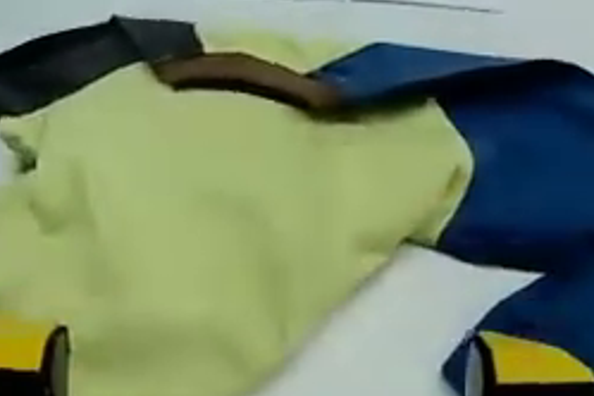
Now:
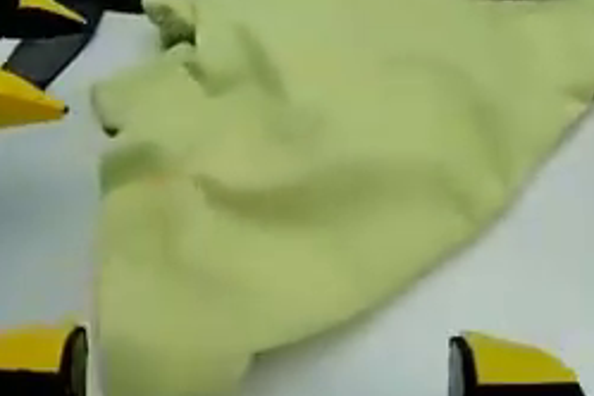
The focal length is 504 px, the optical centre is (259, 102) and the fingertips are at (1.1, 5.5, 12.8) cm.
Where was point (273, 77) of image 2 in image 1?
[94, 219]
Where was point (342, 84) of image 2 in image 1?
[156, 226]
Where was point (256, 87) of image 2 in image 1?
[84, 226]
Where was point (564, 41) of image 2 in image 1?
[374, 180]
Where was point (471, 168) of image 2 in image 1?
[253, 324]
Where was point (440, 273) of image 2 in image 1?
out of view
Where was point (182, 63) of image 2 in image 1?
[27, 193]
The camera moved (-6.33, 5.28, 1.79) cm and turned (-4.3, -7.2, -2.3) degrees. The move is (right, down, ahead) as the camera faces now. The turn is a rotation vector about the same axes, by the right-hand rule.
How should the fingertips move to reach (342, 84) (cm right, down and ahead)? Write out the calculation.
In image 1: (156, 226)
Lens distortion: small
Without the rotation = (156, 226) rotated by (4.3, 7.2, 2.3) degrees = (218, 182)
Parallax in x = 218 − 342 = -124 px
Pixels from centre = 218 − 259 = -41 px
Depth = (focal length × move right − pixels from centre × move ahead) / parallax = (504 × (-6.33) − (-41) × 1.79) / (-124) = (-3190.32 − (-73.39)) / (-124) = -3116.93 / (-124) = 25.1 cm
Right of the camera = (x − centre x) × depth / focal length = (342 − 259) × 25.1 / 504 = 4.1 cm
Down from the camera = (y − centre y) × depth / focal length = (84 − 102) × 25.1 / 504 = -0.9 cm
From the fingertips = (right, down, depth) − fingertips = (4.1, -0.9, 25.1) − (1.1, 5.5, 12.8) = (3.0, -6.4, 12.3) cm
Between the fingers? no
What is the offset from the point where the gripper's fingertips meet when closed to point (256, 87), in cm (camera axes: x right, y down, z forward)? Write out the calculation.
In image 1: (84, 226)
Lens distortion: too large to triangulate
Estimated depth ≈ 24.9 cm
Right of the camera = (x − centre x) × depth / focal length = (256 − 259) × 24.9 / 504 = -0.1 cm
Down from the camera = (y − centre y) × depth / focal length = (87 − 102) × 24.9 / 504 = -0.7 cm
From the fingertips = (right, down, depth) − fingertips = (-0.1, -0.7, 24.9) − (1.1, 5.5, 12.8) = (-1.2, -6.2, 12.1) cm
Between the fingers? no
